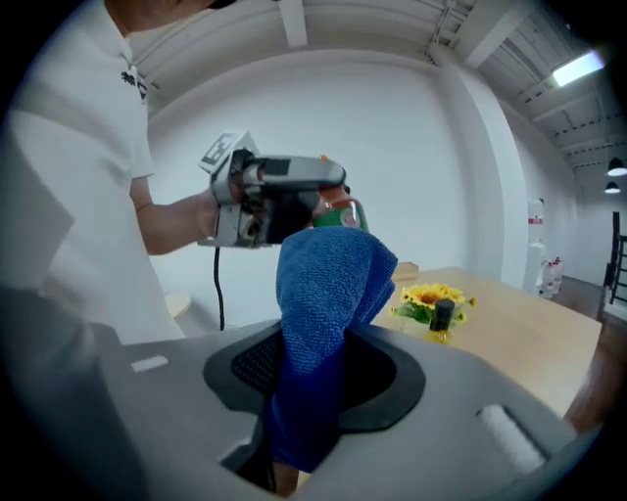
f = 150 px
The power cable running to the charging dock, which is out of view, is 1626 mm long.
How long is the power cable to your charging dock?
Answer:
1626 mm
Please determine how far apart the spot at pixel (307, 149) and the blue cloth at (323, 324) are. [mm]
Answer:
1012 mm.
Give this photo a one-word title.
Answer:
Teamwork
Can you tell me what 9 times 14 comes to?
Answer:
It's 126
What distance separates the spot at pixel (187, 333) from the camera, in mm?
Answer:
928 mm.
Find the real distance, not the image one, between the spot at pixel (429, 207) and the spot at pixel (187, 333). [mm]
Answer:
2118 mm.
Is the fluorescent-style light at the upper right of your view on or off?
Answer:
The light is on.
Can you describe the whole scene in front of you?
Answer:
A blue cloth is held up close to the camera, between the dark fingertips of a grey gripper. Behind it, a person in a white shirt is holding another gripper-like device near something green and orange. To the right is a light wooden tabletop with yellow flowers on it, in a room with white walls and a white beamed ceiling.
